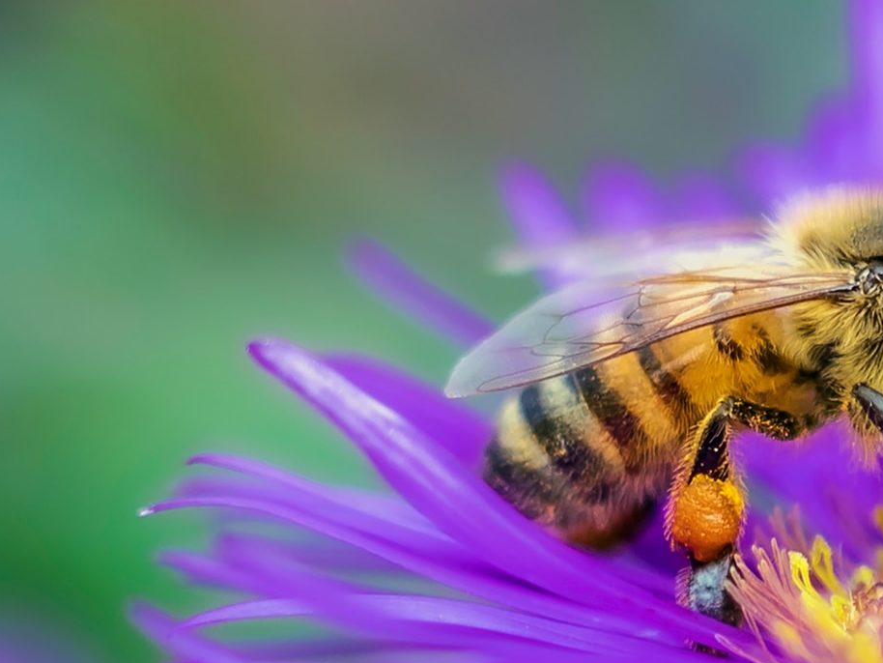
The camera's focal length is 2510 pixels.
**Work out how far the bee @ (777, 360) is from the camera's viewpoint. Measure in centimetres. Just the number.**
5.5

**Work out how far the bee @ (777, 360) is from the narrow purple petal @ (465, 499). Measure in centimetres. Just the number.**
0.9

